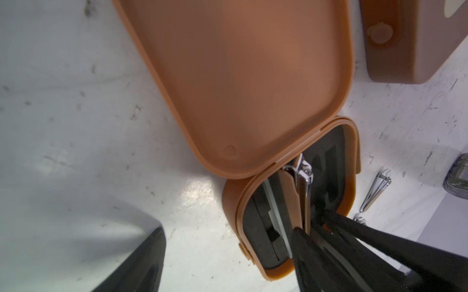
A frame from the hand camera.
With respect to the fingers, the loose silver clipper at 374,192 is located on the right.
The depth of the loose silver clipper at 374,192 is 21 cm.
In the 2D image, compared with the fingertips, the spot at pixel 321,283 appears lower.
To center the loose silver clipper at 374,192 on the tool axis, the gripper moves 18 cm to the right and 6 cm down.
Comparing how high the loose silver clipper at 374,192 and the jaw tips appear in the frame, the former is higher.
